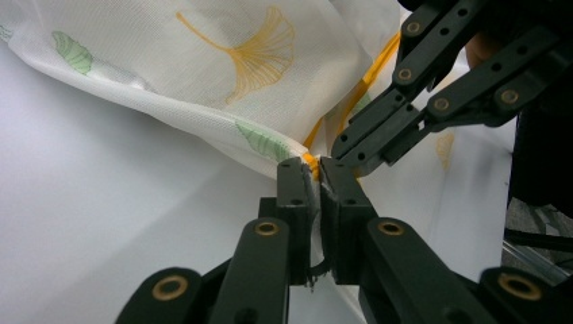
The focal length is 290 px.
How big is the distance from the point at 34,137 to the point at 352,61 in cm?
17.3

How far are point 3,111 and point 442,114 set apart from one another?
209 mm

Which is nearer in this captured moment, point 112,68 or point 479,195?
point 112,68

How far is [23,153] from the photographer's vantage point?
0.136 m

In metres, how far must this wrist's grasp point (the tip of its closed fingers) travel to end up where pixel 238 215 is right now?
0.056

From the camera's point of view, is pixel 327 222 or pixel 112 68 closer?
pixel 327 222

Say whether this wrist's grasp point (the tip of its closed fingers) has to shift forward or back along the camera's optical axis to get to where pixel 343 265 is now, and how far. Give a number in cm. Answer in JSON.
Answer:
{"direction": "back", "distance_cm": 3.5}

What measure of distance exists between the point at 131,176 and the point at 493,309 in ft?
0.493

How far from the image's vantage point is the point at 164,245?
0.132 m

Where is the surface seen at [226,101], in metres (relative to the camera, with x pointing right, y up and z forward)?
(-0.033, 0.033, 0.162)

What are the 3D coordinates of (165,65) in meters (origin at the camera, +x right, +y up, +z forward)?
(-0.064, 0.051, 0.154)

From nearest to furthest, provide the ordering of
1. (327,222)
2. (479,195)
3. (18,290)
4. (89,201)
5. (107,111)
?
(327,222) → (18,290) → (89,201) → (107,111) → (479,195)

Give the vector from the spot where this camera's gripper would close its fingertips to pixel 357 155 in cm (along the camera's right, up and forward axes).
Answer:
(2.5, 1.1, 2.8)

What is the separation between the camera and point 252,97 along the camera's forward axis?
0.163 metres

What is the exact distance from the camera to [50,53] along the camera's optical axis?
0.150 meters

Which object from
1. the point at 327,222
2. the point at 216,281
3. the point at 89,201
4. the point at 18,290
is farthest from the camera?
the point at 89,201

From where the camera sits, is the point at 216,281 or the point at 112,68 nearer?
the point at 216,281

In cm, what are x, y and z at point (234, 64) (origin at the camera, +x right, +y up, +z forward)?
(-2.9, 5.4, 16.2)

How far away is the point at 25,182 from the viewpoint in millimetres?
129

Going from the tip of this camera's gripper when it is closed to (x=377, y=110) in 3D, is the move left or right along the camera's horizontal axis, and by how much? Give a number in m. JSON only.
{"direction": "right", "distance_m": 0.035}

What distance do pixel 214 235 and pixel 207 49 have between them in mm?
98

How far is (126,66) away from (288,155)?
105mm

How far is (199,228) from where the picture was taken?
0.466 ft

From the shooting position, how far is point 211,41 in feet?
0.514

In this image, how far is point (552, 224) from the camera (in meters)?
1.145

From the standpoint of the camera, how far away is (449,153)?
0.784ft

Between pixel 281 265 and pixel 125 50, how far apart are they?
147 millimetres
